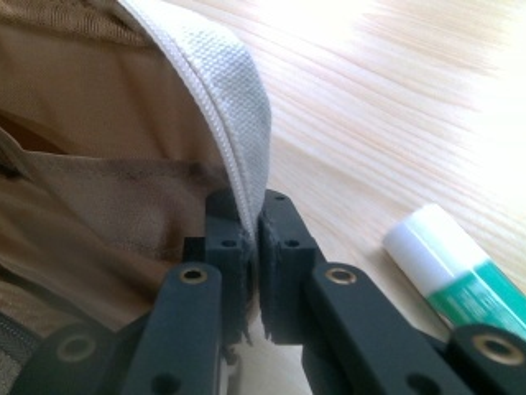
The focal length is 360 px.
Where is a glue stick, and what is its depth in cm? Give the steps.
Position in the image: (475, 285)
Edges: (448, 324), (502, 273)
Span in pixels = sqrt((502 - 448)**2 + (324 - 273)**2) = 74 px
Real span ~ 2.5 cm
Depth = focal length * real span / span in pixels = 360 * 2.5 / 74 = 12.2 cm
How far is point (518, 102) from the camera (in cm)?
19.5
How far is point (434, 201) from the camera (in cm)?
16.4
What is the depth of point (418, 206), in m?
0.163
